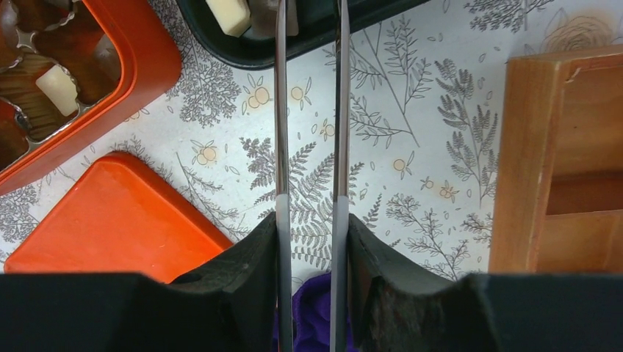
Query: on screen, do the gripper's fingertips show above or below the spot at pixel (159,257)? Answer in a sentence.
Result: The gripper's fingertips appear above the spot at pixel (159,257) in the camera image.
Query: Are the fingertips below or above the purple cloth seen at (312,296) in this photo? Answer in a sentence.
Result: The fingertips appear above the purple cloth seen at (312,296) in the photo.
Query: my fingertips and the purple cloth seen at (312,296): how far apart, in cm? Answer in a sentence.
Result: Distance is 13.9 centimeters.
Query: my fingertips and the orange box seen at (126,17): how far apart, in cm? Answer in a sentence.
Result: Distance is 14.6 centimeters.
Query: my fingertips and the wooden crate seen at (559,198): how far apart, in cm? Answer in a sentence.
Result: Distance is 16.5 centimeters.
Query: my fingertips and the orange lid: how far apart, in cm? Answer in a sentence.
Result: Distance is 19.0 centimeters.
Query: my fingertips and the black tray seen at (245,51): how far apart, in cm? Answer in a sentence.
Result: Distance is 10.9 centimeters.
